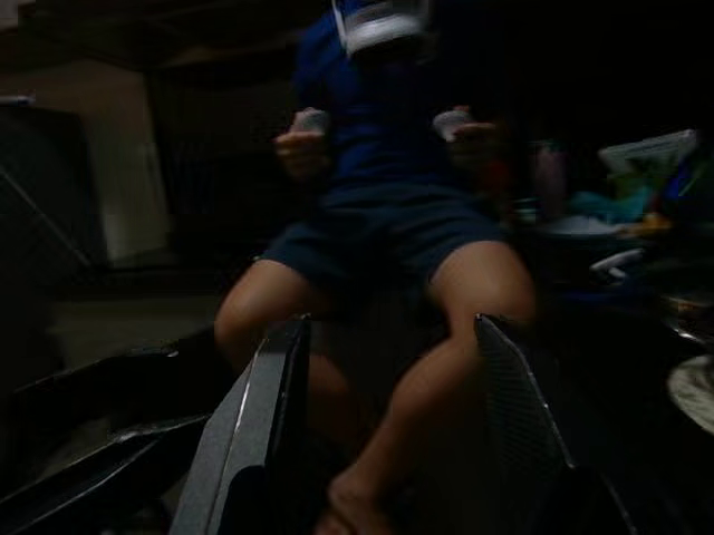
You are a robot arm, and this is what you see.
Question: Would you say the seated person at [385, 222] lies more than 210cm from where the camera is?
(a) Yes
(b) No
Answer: b

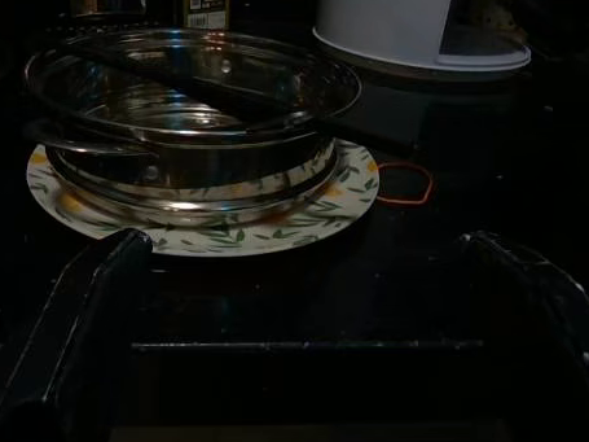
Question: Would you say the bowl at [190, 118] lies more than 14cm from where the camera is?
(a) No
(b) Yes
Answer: b

